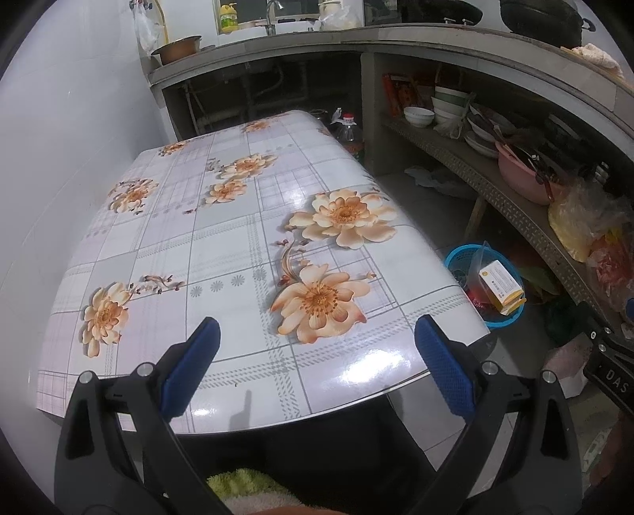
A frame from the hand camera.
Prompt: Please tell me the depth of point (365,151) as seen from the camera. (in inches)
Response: 46.0 in

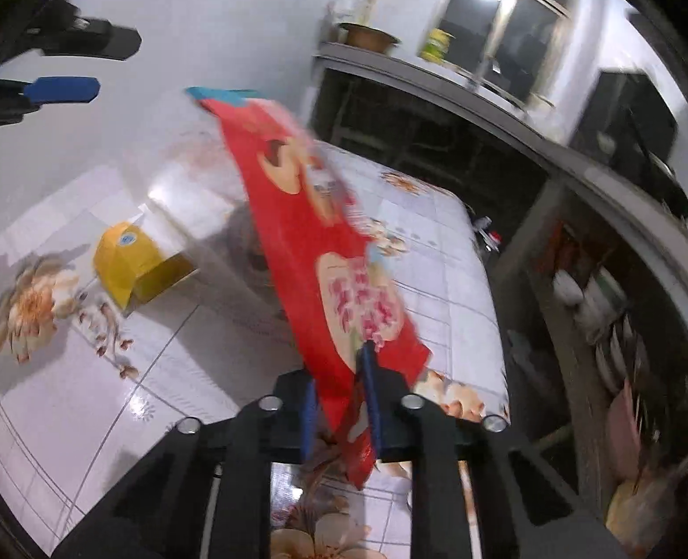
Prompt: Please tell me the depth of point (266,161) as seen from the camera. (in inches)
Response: 4.0 in

